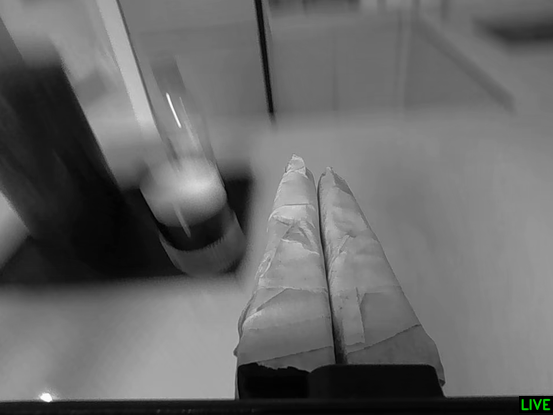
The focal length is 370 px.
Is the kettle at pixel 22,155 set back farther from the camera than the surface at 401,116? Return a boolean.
false
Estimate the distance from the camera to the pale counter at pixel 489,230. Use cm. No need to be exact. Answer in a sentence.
The picture puts the pale counter at pixel 489,230 at a depth of 51 cm.
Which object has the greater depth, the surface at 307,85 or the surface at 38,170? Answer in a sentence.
Of the surface at 307,85 and the surface at 38,170, the one with the larger depth is the surface at 307,85.
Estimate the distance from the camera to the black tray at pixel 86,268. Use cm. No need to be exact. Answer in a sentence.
The camera sees the black tray at pixel 86,268 at a depth of 51 cm.
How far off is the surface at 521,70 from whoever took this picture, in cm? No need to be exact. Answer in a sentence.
The surface at 521,70 appears at a camera distance of 95 cm.
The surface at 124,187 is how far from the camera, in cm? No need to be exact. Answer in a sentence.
Measured from the camera, the surface at 124,187 is 67 cm away.
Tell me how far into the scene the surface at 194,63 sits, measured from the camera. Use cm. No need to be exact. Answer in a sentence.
The estimated depth of the surface at 194,63 from the camera is 183 cm.
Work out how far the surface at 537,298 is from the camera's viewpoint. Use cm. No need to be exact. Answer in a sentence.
Along the camera's viewing axis, the surface at 537,298 is 42 cm out.
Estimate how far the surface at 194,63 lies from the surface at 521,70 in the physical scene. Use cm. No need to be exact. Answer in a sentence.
The surface at 521,70 and the surface at 194,63 sit about 139 cm from each other.
